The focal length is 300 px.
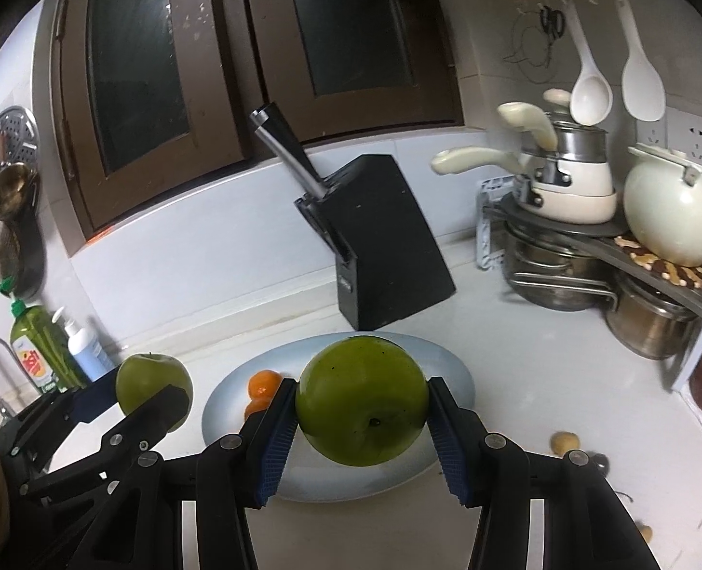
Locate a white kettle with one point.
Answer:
(670,215)

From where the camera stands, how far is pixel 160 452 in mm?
283

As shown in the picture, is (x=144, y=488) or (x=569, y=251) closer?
(x=144, y=488)

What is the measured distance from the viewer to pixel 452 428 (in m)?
0.080

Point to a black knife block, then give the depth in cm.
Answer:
(385, 244), 36.7 cm

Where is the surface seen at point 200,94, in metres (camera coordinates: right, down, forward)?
(-0.223, -0.286, 0.333)

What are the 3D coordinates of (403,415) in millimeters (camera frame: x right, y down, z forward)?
(18, 44, 93)

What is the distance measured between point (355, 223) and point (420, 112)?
0.305 m

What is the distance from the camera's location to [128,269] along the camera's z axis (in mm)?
391

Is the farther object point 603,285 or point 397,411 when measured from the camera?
point 603,285

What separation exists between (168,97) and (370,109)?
0.336 m

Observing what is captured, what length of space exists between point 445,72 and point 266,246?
463 millimetres

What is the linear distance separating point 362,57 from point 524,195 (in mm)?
356

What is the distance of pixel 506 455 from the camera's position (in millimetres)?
63

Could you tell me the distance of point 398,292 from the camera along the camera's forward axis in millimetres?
407

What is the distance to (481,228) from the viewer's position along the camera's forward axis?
45.1 centimetres

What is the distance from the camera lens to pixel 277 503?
219mm

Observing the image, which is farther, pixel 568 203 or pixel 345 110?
pixel 345 110

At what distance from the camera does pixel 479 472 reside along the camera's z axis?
6.1cm
